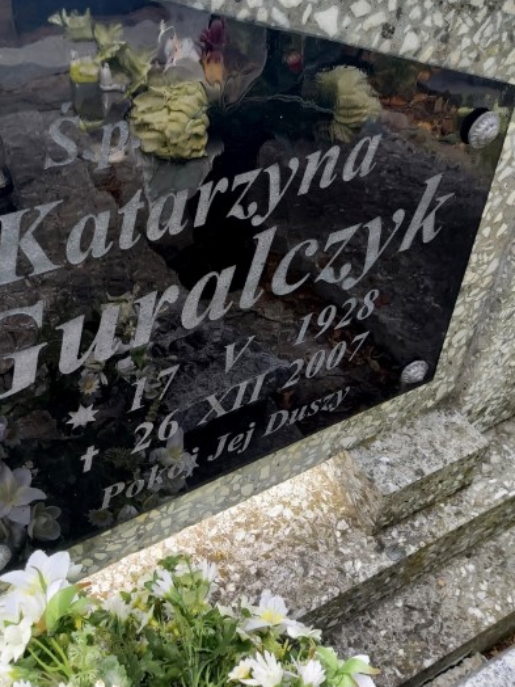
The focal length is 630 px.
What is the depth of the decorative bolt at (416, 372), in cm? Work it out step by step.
Opposite edges: (401, 372), (427, 372)
True size ~ 2.6 cm
Size in pixels = 427 - 401 = 26 px
Depth = focal length * true size / size in pixels = 630 * 2.6 / 26 = 63.0 cm
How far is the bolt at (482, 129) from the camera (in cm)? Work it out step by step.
Opposite edges: (494, 111), (475, 149)
True size ~ 3.2 cm
Size in pixels = sqrt((494 - 475)**2 + (149 - 111)**2) = 42 px
Depth = focal length * true size / size in pixels = 630 * 3.2 / 42 = 48.0 cm
